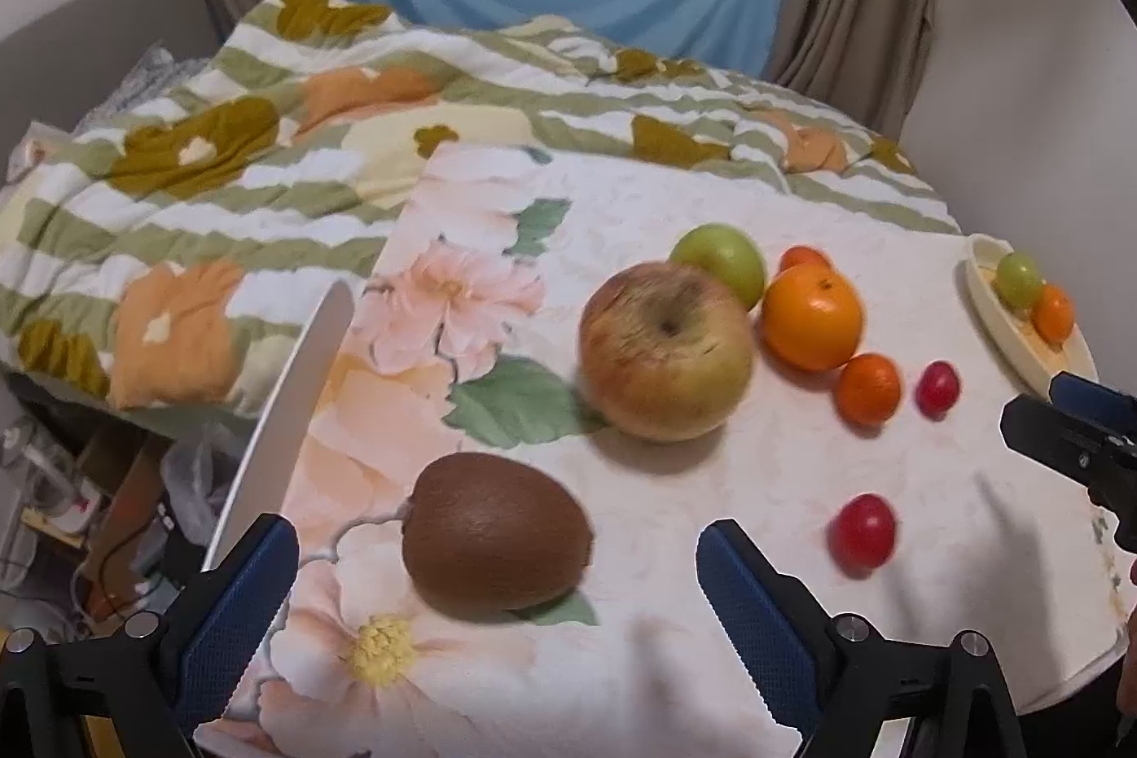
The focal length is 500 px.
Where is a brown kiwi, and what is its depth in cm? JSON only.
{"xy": [496, 537], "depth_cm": 14.7}
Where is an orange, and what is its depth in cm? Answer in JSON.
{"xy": [813, 317], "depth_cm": 20.6}
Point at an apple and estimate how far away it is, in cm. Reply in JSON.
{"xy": [664, 331], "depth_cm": 17.3}
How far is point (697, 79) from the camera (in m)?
0.928
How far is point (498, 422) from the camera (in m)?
0.215
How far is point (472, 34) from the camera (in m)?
0.813
